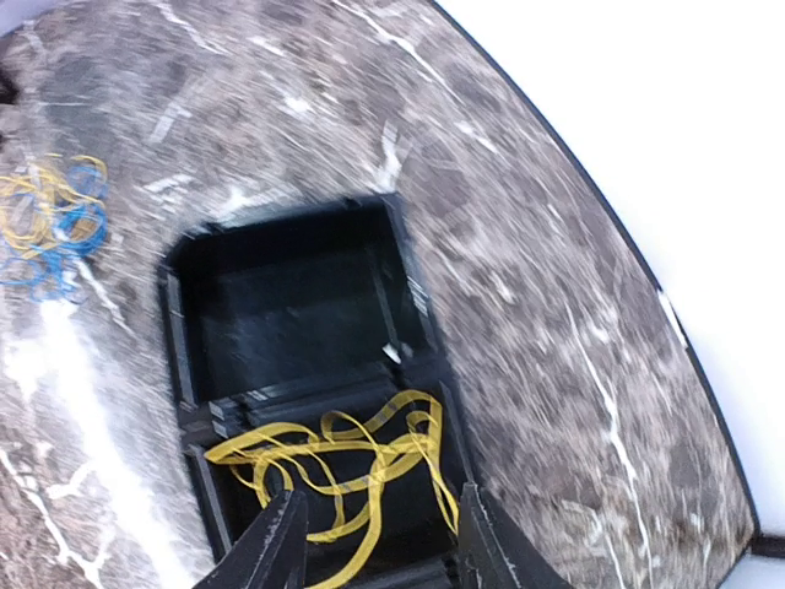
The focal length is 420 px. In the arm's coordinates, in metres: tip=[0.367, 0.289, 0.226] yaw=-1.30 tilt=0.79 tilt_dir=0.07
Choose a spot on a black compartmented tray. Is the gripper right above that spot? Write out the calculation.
Black compartmented tray: at (298, 313)
Going straight down, the gripper lands at: (327, 458)
Offset right in the image ≈ -0.024 m
Offset up in the image ≈ 0.107 m
Image right, in the arm's axes = (cos(yaw), sin(yaw)) = (cos(-1.30), sin(-1.30)) = (0.267, -0.964)
Image up, in the arm's axes = (-sin(yaw), cos(yaw)) = (0.964, 0.267)
Move = offset right * image right + offset up * image up = -0.024 * (0.267, -0.964) + 0.107 * (0.964, 0.267) = (0.097, 0.052) m
Target = tip + move = (0.367, 0.289) + (0.097, 0.052) = (0.464, 0.341) m
Length of the move = sqrt(0.097^2 + 0.052^2) = 0.110 m
Lined up (within 0.02 m)? 0.110 >= 0.02, so no
